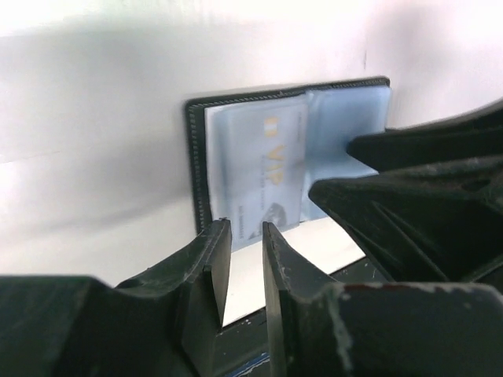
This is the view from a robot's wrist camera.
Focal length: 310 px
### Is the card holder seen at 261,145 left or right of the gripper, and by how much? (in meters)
0.011 meters right

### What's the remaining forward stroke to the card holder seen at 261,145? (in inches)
2.4 inches

